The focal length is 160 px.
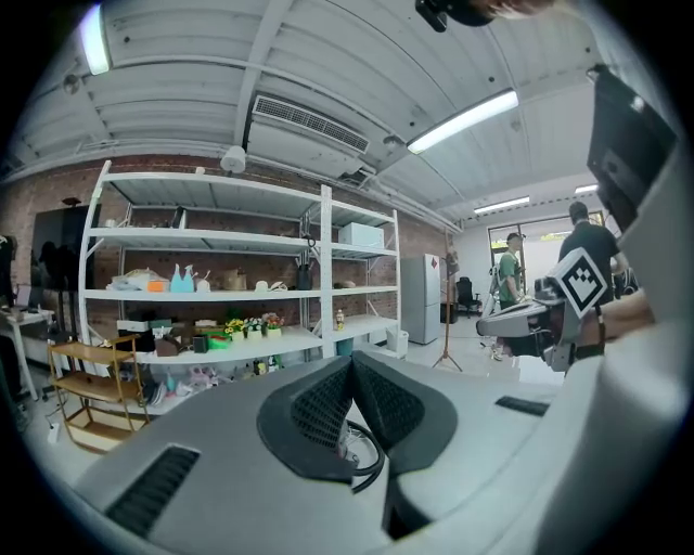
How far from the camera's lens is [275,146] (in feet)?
4.705

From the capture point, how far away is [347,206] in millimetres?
1585

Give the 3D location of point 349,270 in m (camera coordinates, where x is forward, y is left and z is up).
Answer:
(2.401, 0.007, 0.089)

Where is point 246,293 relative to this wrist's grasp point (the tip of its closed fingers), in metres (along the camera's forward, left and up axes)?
(0.932, 0.734, -0.064)

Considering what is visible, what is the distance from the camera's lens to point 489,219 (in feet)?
13.498

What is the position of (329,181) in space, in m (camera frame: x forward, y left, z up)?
(2.086, 0.292, 1.318)

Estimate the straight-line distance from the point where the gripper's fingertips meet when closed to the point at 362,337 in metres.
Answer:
2.469

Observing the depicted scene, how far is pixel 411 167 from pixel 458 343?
10.265 ft

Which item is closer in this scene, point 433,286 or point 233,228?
point 233,228

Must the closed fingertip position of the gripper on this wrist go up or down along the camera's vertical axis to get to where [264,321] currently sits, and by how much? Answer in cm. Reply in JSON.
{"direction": "down", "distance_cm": 36.4}

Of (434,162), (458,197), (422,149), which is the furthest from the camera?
(458,197)

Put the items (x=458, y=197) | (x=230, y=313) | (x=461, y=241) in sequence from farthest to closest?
(x=461, y=241), (x=458, y=197), (x=230, y=313)

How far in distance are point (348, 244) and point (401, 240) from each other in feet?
6.086

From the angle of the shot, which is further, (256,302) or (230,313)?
(256,302)

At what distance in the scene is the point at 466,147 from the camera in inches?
66.63

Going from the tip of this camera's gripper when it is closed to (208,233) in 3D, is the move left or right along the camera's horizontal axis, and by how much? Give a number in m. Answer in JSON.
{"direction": "left", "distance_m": 0.958}

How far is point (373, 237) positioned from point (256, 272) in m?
1.357

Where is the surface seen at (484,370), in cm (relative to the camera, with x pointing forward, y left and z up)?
(154.5, -166.3, -116.7)

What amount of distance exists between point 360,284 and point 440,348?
1.707 metres

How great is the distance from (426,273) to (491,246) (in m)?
3.769

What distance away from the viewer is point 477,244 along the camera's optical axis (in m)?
4.450

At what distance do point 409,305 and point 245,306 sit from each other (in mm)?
2486

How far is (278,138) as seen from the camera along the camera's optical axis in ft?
4.316

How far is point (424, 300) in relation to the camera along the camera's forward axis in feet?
8.404

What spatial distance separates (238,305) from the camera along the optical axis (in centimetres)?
152.7

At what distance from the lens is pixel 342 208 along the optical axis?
1639 mm

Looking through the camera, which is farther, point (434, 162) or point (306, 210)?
point (434, 162)
